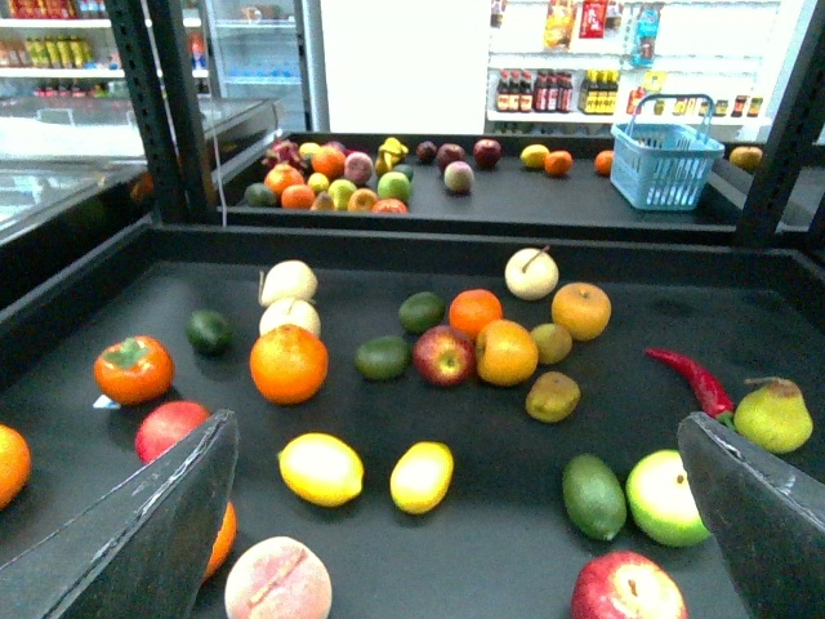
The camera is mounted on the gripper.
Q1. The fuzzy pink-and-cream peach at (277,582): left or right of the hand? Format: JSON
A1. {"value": "left"}

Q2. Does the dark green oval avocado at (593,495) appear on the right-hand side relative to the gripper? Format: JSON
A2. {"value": true}

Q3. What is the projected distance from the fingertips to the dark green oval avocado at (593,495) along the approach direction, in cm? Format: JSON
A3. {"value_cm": 26.0}

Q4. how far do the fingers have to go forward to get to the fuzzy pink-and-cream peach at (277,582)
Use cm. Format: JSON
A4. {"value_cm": 15.5}

